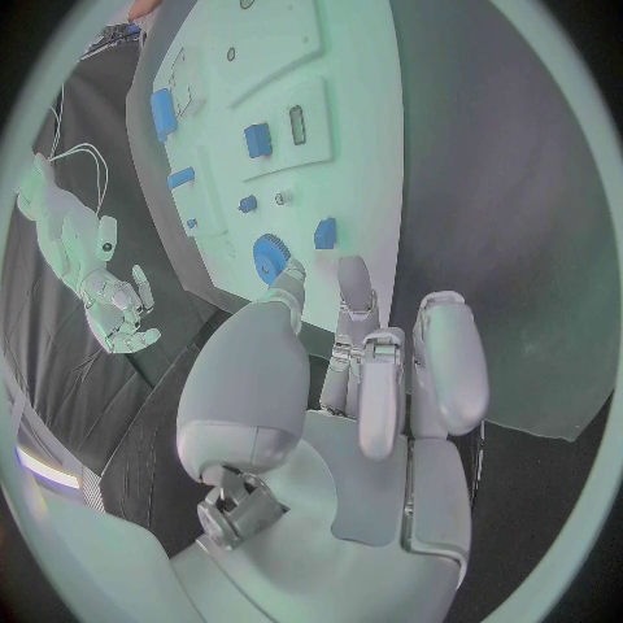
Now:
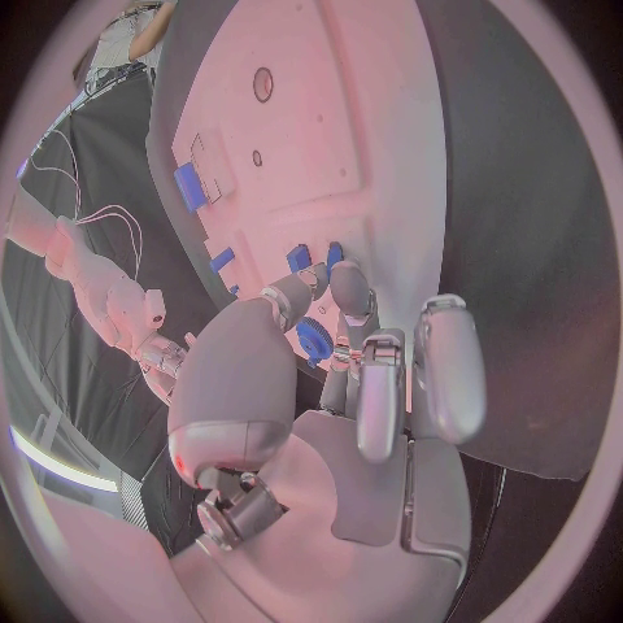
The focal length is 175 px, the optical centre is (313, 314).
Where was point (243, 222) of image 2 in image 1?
[208, 133]
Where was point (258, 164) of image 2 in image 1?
[231, 58]
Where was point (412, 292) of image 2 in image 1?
[375, 150]
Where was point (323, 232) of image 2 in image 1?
[284, 104]
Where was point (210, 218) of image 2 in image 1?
[177, 147]
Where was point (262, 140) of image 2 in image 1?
[239, 38]
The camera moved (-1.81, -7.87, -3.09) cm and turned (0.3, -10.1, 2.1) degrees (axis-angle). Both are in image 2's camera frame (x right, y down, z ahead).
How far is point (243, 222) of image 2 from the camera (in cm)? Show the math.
In image 1: (208, 133)
Lens distortion: too large to triangulate
Depth ~ 20.1 cm
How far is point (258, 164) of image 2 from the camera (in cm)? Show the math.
In image 1: (231, 58)
Lens distortion: too large to triangulate
Depth ~ 12.8 cm
